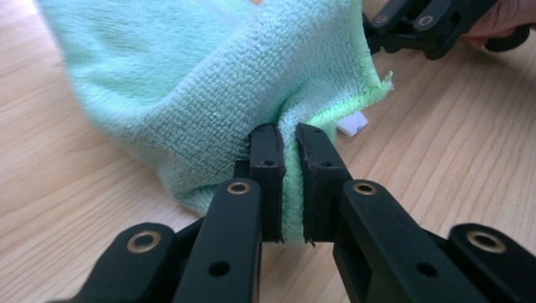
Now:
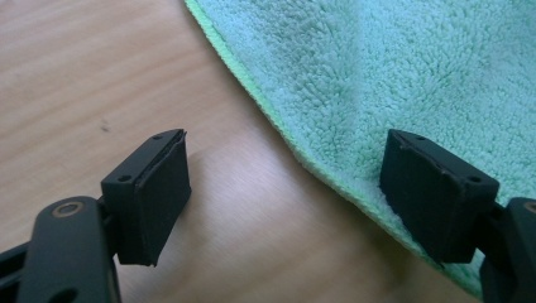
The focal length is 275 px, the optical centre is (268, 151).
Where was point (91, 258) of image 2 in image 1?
on the gripper
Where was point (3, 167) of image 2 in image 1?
out of view
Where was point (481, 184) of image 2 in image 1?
on the gripper
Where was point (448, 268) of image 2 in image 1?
on the gripper
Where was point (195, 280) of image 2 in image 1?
out of view
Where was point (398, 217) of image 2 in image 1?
on the gripper
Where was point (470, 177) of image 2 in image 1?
on the gripper
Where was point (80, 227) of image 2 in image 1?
on the gripper
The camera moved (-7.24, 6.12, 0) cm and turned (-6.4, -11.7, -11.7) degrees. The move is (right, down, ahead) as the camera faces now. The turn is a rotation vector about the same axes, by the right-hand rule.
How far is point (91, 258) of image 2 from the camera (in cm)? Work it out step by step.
Match in image 1: it moves with the camera, so can't triangulate
Depth ≈ 4.9 cm
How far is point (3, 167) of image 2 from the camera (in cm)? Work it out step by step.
Match in image 1: out of view, so can't triangulate
Depth ≈ 11.6 cm
